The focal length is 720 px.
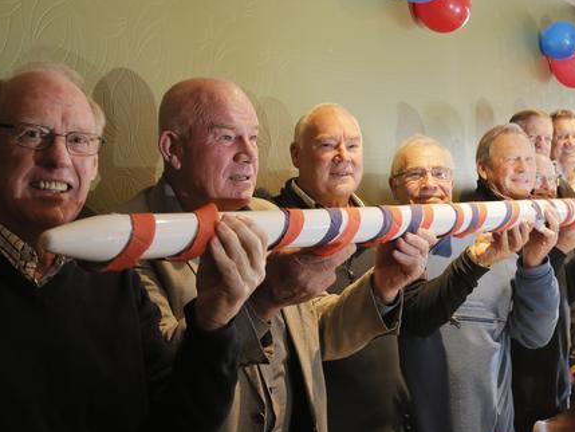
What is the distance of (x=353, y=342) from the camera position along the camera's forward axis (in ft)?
4.73

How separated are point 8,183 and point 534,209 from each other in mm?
1148

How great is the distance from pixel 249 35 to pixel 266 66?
0.36ft

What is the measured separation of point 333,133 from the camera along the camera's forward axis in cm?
194

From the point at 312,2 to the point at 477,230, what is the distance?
130 centimetres

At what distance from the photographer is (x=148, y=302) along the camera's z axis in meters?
1.18

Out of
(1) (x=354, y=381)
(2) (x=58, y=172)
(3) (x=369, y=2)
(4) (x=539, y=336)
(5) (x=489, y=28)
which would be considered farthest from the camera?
(5) (x=489, y=28)

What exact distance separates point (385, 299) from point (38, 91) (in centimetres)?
73

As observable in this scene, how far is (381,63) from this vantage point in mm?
2850

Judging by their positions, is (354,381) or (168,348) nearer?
(168,348)

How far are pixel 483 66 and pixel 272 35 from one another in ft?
5.66

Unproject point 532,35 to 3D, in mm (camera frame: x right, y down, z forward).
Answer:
(1434, -1054, 4207)

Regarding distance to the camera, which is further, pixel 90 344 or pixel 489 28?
pixel 489 28

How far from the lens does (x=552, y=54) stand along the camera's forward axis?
4188mm

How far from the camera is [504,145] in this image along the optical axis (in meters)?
2.23

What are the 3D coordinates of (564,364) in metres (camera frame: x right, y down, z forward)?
(0.93, 0.50, 2.41)

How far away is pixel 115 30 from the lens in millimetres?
1749

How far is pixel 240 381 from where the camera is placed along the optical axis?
1251 mm

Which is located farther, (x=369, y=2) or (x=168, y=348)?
(x=369, y=2)

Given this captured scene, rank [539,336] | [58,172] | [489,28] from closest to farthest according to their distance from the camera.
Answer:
[58,172]
[539,336]
[489,28]

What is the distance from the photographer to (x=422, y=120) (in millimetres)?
3128

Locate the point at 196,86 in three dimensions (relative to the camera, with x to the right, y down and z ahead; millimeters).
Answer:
(-179, -254, 1430)

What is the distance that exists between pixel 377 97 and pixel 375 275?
1547 millimetres
